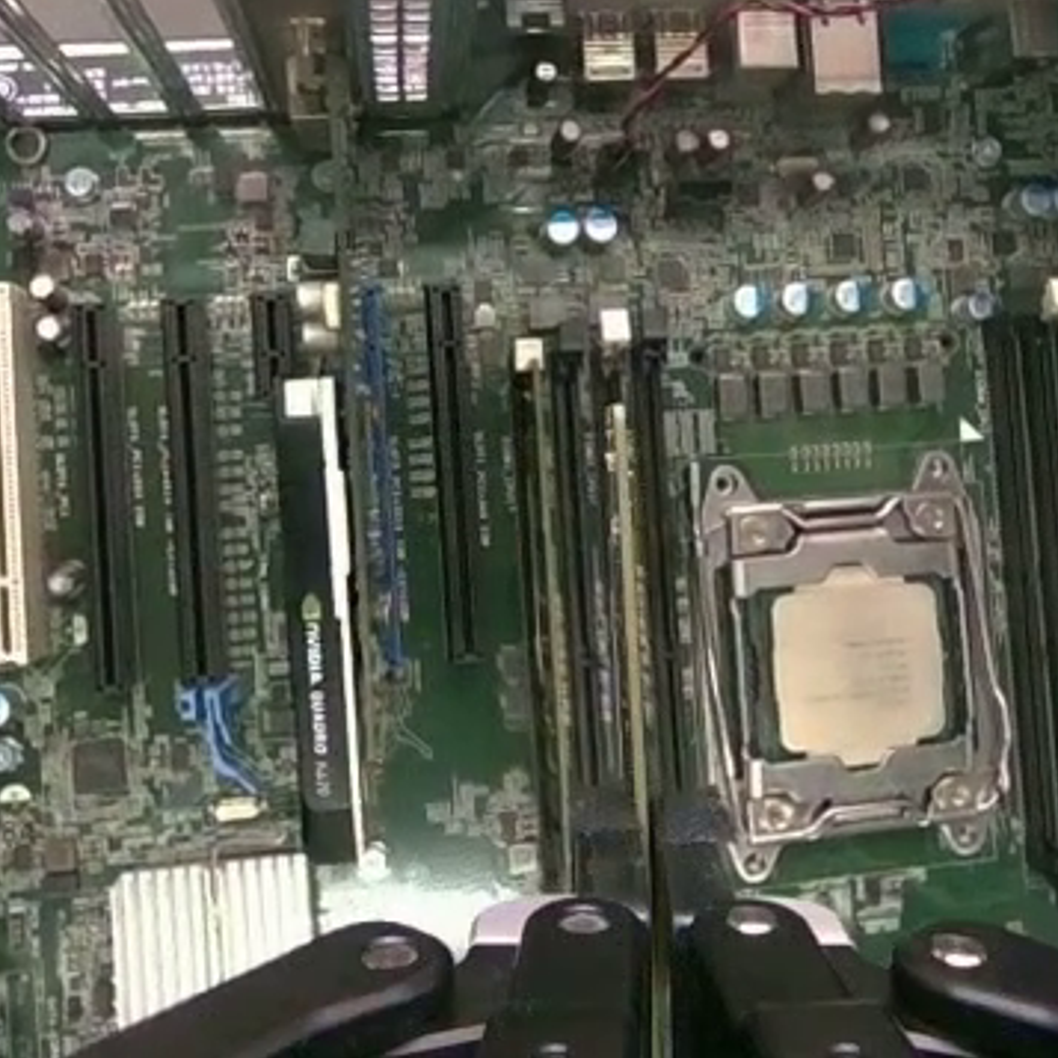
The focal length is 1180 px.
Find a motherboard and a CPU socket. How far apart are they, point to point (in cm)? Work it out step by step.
Motherboard: at (392, 511), depth ~ 28.3 cm
CPU socket: at (854, 709), depth ~ 28.9 cm
Difference across the image ~ 12.3 cm
Depth difference = 28.9 - 28.3 = 0.6 cm
Total distance = sqrt(difference across the image**2 + depth difference**2) = sqrt(12.3**2 + 0.6**2) = 12.3 cm
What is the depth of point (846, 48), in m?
0.275
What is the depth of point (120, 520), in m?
0.273
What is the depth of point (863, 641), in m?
0.290
